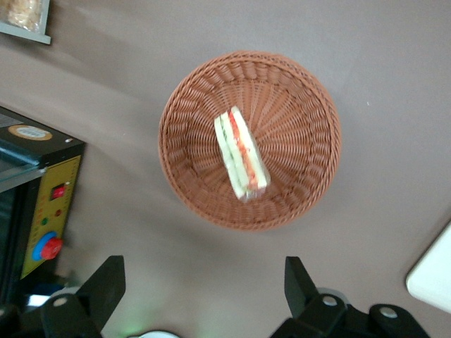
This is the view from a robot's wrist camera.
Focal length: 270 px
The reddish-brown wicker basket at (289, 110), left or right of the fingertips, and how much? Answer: 11.7 centimeters right.
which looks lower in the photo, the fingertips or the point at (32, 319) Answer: The point at (32, 319).
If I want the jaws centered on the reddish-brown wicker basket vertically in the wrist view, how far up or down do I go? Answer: 10.5 centimeters up.
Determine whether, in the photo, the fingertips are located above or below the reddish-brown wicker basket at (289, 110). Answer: Below.
